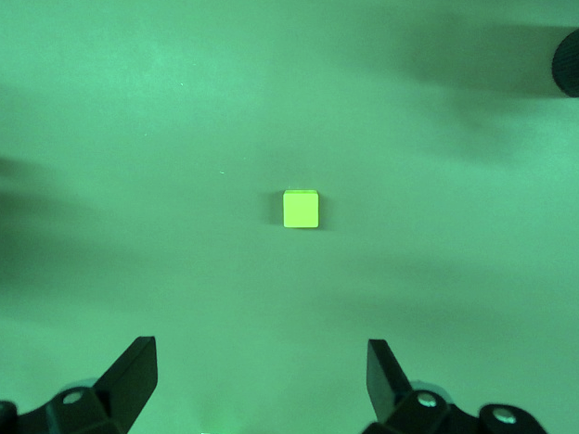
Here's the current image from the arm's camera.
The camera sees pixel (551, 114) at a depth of 531 mm.
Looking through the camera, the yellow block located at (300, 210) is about 523 mm away.
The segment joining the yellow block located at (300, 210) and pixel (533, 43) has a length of 413 mm.
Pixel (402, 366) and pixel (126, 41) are 687 mm apart.
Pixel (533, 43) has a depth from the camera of 514 mm.
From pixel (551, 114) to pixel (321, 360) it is 530 mm.
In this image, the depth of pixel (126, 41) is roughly 534 mm.
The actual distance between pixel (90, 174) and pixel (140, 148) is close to 95 mm.
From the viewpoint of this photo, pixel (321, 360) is 619 mm away.
